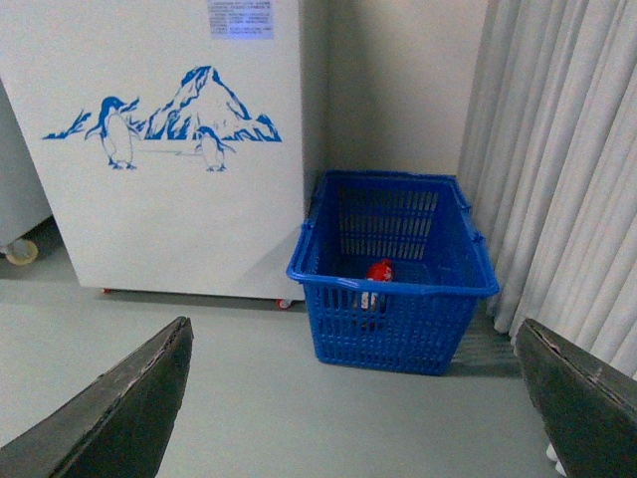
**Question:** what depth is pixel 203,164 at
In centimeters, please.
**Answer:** 71.4 cm

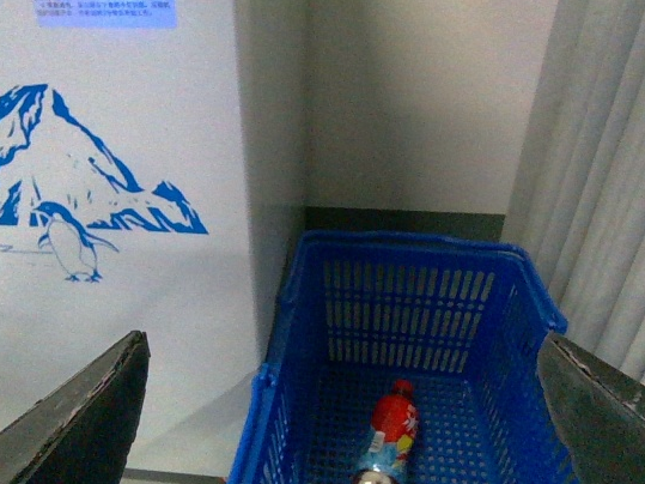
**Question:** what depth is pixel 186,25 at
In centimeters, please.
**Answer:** 31.6 cm

